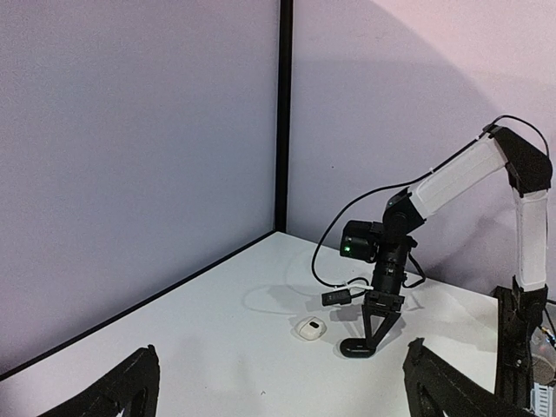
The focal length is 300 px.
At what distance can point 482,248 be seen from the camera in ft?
2.11

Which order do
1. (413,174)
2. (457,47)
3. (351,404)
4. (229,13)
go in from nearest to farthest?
(351,404) → (457,47) → (229,13) → (413,174)

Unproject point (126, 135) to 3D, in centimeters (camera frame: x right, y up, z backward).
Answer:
(-28.4, 14.6, -52.6)

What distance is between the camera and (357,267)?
2.538 ft

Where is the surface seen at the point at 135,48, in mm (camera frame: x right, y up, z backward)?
(-265, 314, -481)

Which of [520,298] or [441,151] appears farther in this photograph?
[441,151]

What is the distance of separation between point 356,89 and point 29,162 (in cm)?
77.8

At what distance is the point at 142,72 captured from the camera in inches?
20.13

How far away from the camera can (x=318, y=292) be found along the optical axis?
2.212 ft

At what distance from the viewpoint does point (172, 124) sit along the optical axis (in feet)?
2.00

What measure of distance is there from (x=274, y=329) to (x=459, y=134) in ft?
2.05

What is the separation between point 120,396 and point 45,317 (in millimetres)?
576

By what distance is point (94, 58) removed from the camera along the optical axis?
1.391 ft

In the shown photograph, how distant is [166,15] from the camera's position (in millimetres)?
506

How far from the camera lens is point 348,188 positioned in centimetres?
85.2

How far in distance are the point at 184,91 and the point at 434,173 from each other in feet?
1.74

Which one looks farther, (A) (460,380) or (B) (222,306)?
(B) (222,306)

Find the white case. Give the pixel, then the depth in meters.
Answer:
(309,327), 0.537 meters
